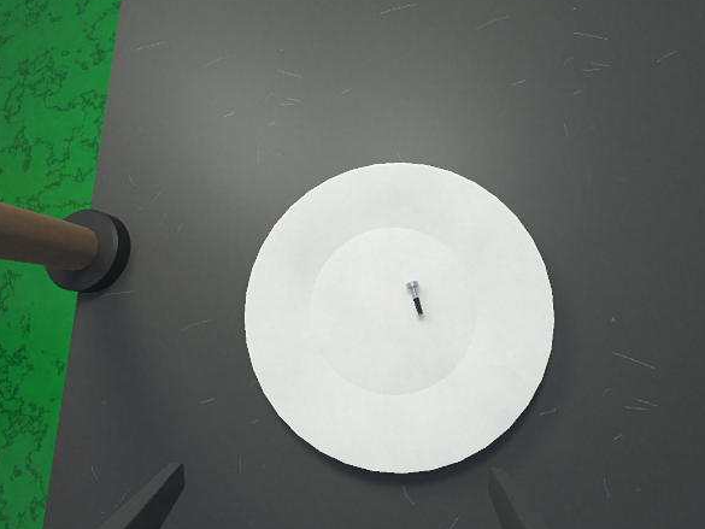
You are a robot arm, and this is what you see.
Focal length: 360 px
Q: What depth would a depth sensor at the camera report for the plate seen at x=368, y=327 (centimetres)?
A: 33.0 centimeters
Q: Is the bolt seen at x=415, y=295 in excess of 40 centimeters from the lens? Yes or no?
A: No
Q: How far is the surface at x=700, y=287 from where the picture was taken (centimetres)?
A: 28.7 centimeters
Q: Give me the range from the camera to the surface at x=617, y=440. (in centimetres)
A: 27.7 centimeters
Q: How far is the plate seen at x=368, y=327 located from the bolt seen at x=415, y=295 (centimetres)?
A: 5.2 centimeters
Q: Give the depth of the surface at x=253, y=453 relative to the camera. (in centimetres)
A: 33.1 centimeters
